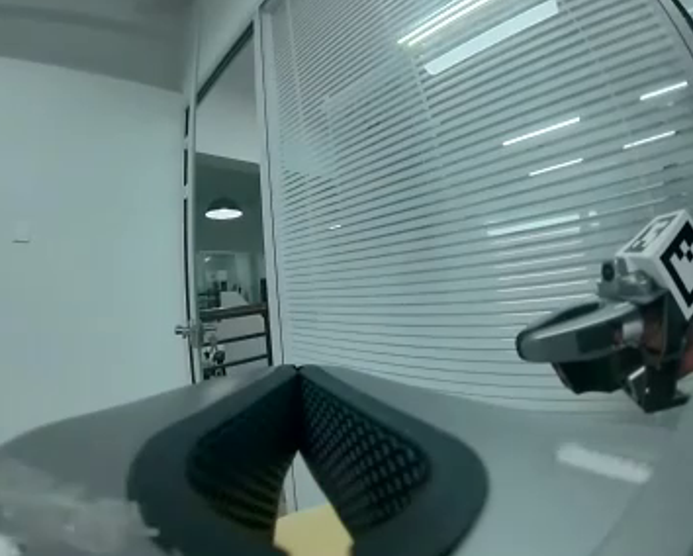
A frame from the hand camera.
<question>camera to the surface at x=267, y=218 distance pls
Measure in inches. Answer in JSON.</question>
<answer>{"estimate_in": 37.6}</answer>
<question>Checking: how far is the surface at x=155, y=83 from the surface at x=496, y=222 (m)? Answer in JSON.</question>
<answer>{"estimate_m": 2.078}</answer>
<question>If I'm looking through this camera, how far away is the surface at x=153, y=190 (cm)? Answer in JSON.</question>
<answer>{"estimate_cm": 141.6}</answer>
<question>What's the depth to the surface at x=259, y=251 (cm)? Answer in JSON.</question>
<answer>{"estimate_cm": 195.0}</answer>
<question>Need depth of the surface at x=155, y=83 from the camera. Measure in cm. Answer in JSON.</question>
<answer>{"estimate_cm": 138.4}</answer>
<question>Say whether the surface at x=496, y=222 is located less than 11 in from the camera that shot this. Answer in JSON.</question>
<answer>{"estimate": false}</answer>
